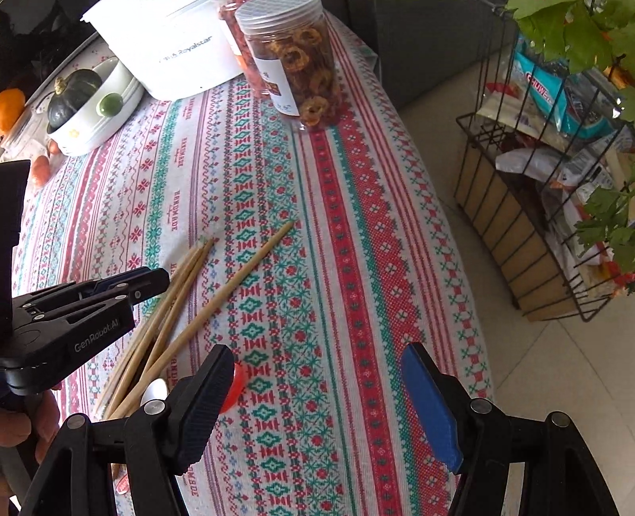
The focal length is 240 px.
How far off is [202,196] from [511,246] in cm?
38.9

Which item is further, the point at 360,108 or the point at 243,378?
the point at 360,108

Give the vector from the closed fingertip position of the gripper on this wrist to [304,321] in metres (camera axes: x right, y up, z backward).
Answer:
(-0.010, 0.002, -0.052)

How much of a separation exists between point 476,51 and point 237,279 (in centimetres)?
83.1

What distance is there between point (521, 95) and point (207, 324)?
39.2cm

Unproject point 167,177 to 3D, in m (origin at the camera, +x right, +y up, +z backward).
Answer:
(-0.150, 0.088, -0.250)

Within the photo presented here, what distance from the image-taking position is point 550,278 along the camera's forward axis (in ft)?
0.90

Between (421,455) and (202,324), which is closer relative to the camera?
(421,455)

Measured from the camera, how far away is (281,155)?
0.23 metres

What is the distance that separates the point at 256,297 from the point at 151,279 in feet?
0.25

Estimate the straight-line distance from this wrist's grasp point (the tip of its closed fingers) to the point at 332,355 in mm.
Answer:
45

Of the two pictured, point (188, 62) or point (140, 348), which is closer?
point (140, 348)

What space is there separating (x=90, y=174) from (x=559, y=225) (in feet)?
1.94

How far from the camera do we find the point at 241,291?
0.646 ft

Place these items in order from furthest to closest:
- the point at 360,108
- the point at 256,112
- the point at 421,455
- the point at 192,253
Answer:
the point at 256,112 → the point at 360,108 → the point at 192,253 → the point at 421,455

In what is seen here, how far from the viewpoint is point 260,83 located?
240 millimetres

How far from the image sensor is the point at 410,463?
5.29 inches

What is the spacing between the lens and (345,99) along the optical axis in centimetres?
24.1

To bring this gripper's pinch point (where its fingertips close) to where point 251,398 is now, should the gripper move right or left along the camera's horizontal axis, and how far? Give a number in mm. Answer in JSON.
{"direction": "left", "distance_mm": 45}

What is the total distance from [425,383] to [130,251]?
26.2cm

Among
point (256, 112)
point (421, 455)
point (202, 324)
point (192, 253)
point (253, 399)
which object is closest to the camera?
point (421, 455)

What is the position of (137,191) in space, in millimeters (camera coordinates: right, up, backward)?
(-190, 79, -255)

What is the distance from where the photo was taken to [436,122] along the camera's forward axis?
562 millimetres

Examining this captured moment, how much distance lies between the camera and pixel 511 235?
331mm

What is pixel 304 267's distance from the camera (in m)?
0.19

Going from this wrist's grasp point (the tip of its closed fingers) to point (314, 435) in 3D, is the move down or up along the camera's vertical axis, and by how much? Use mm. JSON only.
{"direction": "down", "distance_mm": 66}
